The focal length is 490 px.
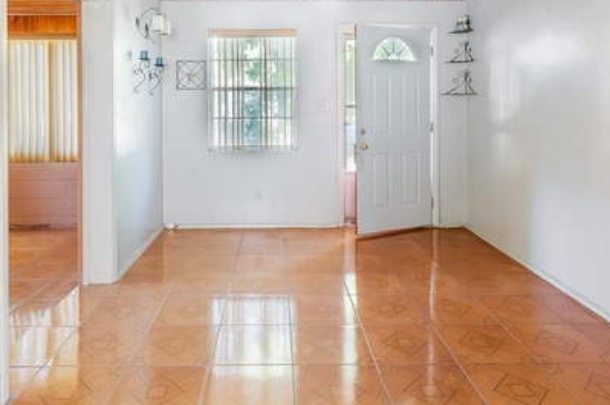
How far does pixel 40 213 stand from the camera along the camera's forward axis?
5411 mm

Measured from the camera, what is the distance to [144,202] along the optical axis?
431 centimetres

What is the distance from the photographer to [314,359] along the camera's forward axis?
250cm

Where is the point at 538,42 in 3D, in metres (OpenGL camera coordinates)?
(1.70, 1.18, -3.62)

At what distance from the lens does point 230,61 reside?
4.83m

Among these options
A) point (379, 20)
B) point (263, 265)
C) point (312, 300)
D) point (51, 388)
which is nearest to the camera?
point (51, 388)

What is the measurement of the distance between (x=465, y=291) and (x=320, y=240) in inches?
63.7

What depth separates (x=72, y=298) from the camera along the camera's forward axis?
10.6 ft

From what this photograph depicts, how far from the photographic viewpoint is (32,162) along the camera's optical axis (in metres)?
5.45

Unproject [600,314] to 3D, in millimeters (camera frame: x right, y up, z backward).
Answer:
(1743, -652, -3081)

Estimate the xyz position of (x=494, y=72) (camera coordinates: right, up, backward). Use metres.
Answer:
(1.67, 1.16, -4.40)

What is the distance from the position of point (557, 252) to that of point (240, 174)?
9.59 feet

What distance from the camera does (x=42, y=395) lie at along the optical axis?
214 cm

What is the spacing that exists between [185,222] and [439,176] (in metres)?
2.69

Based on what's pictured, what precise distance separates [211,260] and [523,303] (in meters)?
2.32

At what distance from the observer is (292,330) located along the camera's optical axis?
282 centimetres

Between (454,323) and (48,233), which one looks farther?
(48,233)

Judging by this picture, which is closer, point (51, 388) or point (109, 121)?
point (51, 388)

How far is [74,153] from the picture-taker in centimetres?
549

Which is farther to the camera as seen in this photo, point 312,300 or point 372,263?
point 372,263

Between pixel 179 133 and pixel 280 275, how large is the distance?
2.05 m

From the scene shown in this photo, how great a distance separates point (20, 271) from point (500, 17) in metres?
4.52

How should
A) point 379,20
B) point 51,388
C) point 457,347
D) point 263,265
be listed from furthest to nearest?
point 379,20 → point 263,265 → point 457,347 → point 51,388
